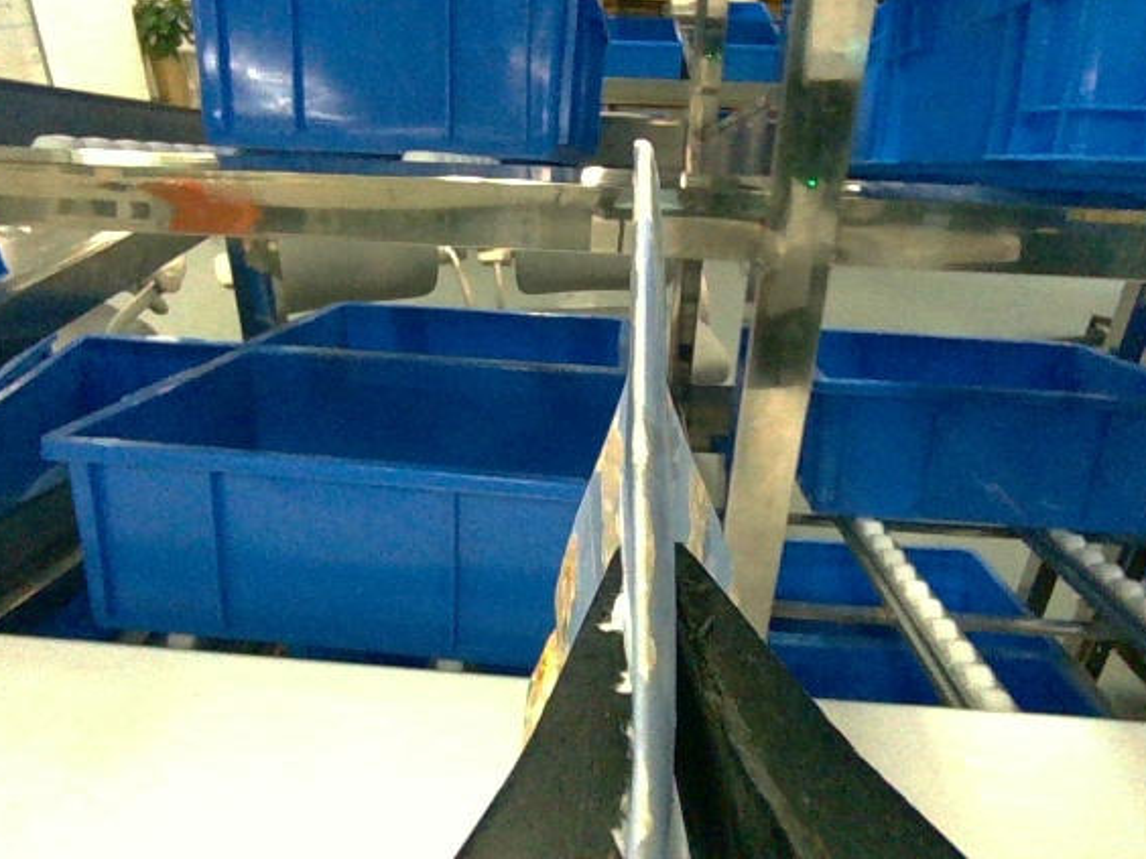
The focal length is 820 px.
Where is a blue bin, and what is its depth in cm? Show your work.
Location: (344, 41)
Endpoints: (198, 37), (602, 53)
Apparent span = √((602 - 198)² + (53 - 37)²) = 404 px
Real span ≈ 35.8 cm
Depth = focal length · real span / apparent span = 820 · 35.8 / 404 = 72.7 cm
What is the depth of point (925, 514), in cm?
97.3
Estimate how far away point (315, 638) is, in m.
0.651
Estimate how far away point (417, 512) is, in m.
0.610
